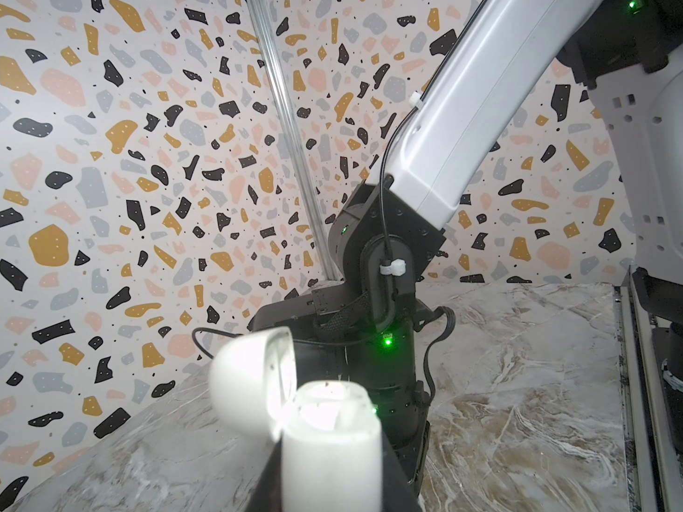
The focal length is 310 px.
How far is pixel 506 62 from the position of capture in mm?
208

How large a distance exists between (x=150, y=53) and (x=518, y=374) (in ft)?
2.848

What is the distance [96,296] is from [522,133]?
876 mm

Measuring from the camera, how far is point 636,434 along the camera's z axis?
32.4 centimetres

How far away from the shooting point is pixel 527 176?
2.210 ft

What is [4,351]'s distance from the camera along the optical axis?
18.43 inches

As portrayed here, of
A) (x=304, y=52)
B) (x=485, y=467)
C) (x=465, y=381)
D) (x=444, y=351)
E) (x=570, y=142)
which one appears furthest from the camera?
(x=304, y=52)

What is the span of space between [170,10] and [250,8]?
229 mm

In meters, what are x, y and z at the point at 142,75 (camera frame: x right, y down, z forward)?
(-0.405, -0.341, 0.642)

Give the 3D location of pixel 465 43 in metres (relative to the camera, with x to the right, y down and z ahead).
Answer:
(0.079, -0.127, 0.213)

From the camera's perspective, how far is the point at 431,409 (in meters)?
0.418

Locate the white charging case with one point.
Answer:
(332,460)

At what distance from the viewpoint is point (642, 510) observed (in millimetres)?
267

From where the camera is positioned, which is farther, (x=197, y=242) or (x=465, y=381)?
(x=197, y=242)

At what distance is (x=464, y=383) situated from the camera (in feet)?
1.466

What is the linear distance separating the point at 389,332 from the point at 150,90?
0.708 meters

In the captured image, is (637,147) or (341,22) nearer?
(637,147)

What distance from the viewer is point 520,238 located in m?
0.718
